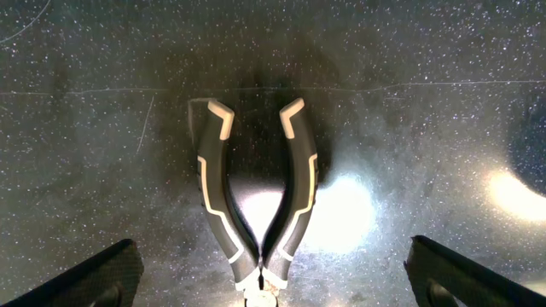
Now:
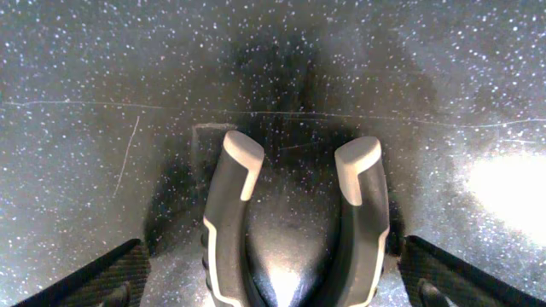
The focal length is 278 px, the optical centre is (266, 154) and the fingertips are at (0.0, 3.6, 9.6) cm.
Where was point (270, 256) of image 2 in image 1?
[245, 190]
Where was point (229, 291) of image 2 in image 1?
[216, 205]
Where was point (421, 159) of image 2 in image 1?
[337, 114]
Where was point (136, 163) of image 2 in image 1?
[151, 128]
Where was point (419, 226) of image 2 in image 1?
[343, 161]
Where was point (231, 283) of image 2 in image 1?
[218, 199]
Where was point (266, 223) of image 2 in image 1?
[240, 166]
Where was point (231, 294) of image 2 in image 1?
[218, 208]
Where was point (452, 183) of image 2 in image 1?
[360, 129]
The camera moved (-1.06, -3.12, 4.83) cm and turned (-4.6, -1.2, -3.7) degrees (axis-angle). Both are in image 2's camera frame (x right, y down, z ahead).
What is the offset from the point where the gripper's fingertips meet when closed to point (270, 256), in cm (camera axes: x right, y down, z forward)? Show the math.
In image 1: (245, 190)
Lens distortion: small
Corrected for the turn = (245, 190) rotated by (4.6, 1.2, 3.7) degrees = (249, 166)
Parallax in y = 166 - 256 = -90 px
Pixels from centre = 166 - 154 = 12 px
Depth = (focal length · move down - pixels from centre · move ahead) / parallax = (278 · (-3.12) - 12 · 4.83) / (-90) = (-867.36 - 57.96) / (-90) = -925.32 / (-90) = 10.3 cm
Right of the camera = (x - centre x) · depth / focal length = (270 - 266) · 10.3 / 278 = 0.1 cm
Down from the camera = (y - centre y) · depth / focal length = (256 - 154) · 10.3 / 278 = 3.8 cm
From the fingertips = (right, down, depth) - fingertips = (0.1, 3.8, 10.3) - (0.0, 3.6, 9.6) = (0.1, 0.2, 0.7) cm
Between the fingers? yes
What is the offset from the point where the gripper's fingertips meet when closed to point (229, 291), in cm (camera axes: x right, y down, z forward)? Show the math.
In image 1: (216, 205)
Lens distortion: small
Corrected for the turn = (216, 205) rotated by (4.6, 1.2, 3.7) degrees = (220, 179)
Parallax in y = 179 - 291 = -112 px
Pixels from centre = 179 - 154 = 25 px
Depth = (focal length · move down - pixels from centre · move ahead) / parallax = (278 · (-3.12) - 25 · 4.83) / (-112) = (-867.36 - 120.75) / (-112) = -988.11 / (-112) = 8.8 cm
Right of the camera = (x - centre x) · depth / focal length = (229 - 266) · 8.8 / 278 = -1.2 cm
Down from the camera = (y - centre y) · depth / focal length = (291 - 154) · 8.8 / 278 = 4.3 cm
From the fingertips = (right, down, depth) - fingertips = (-1.2, 4.3, 8.8) - (0.0, 3.6, 9.6) = (-1.2, 0.7, -0.8) cm
Between the fingers? yes
